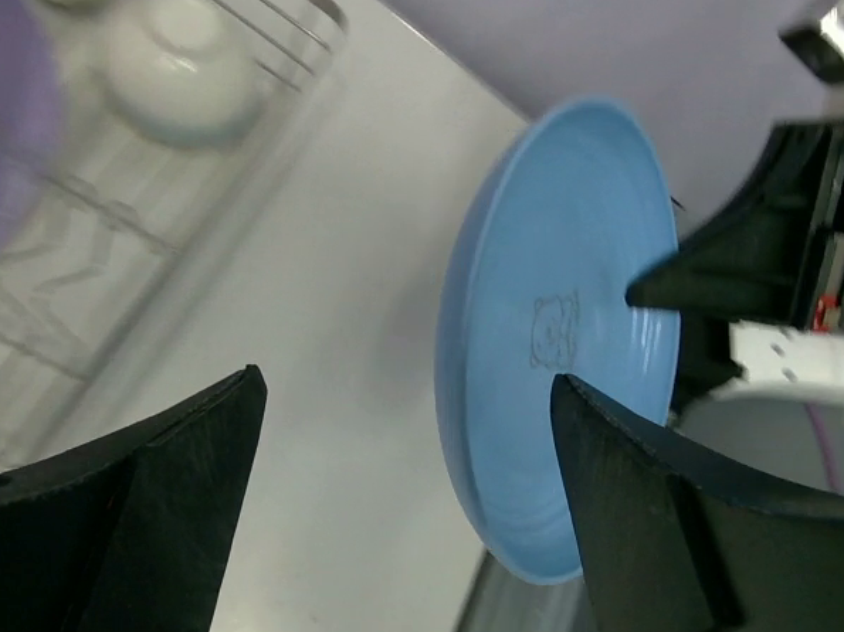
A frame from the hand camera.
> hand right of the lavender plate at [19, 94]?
yes
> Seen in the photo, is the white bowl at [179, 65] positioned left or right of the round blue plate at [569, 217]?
left
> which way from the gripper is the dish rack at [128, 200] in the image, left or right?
left
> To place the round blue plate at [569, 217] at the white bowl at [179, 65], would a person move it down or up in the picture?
up
